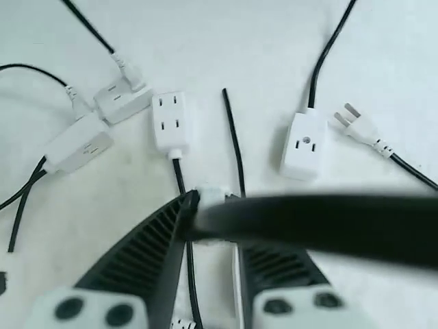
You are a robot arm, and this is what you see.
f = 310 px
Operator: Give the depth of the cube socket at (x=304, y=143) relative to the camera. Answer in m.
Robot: 0.229
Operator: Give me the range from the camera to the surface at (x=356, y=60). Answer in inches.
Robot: 10.7
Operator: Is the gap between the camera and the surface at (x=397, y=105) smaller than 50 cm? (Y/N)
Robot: Y
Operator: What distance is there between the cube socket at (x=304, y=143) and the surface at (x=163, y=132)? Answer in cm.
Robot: 10.8
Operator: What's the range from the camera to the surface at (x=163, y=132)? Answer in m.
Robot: 0.246
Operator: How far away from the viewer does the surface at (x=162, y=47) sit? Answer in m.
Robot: 0.303
